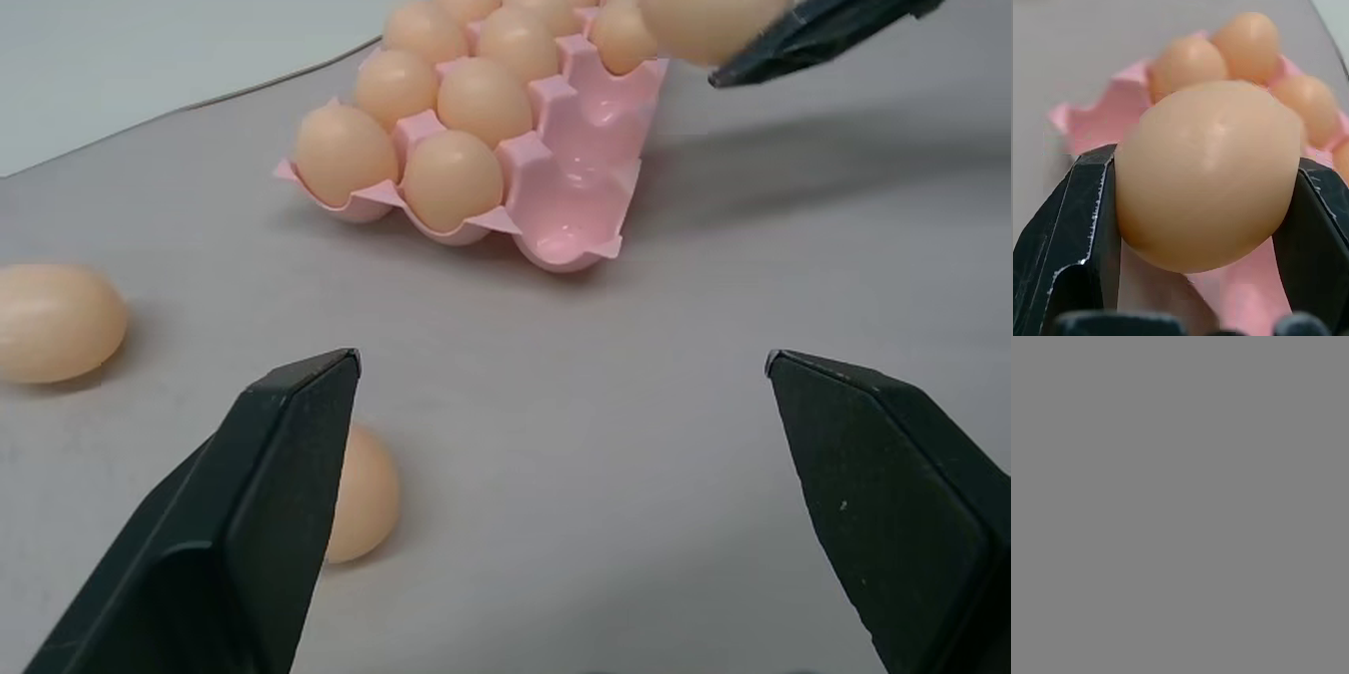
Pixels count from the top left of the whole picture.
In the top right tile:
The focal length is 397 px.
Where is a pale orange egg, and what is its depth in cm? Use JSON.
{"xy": [1201, 133], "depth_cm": 7.9}
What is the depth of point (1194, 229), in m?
0.077
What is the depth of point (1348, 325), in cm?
6.4
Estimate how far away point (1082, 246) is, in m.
0.062
